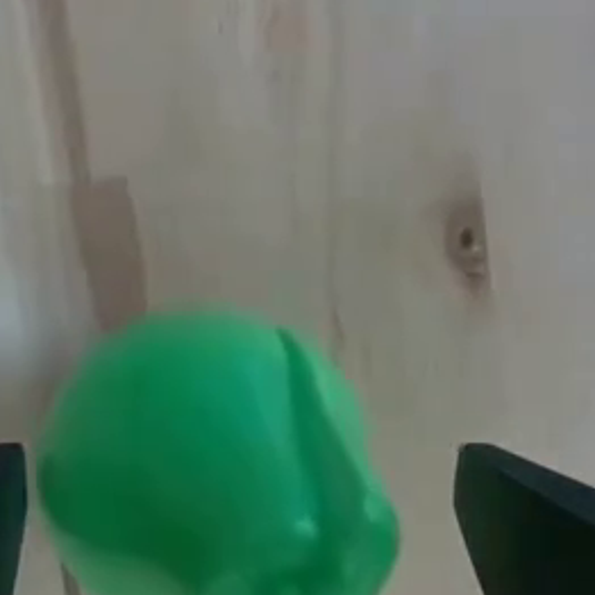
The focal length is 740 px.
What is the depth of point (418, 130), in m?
0.146
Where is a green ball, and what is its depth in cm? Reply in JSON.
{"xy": [219, 509], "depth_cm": 9.4}
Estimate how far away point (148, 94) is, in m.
0.140
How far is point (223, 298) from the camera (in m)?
0.146
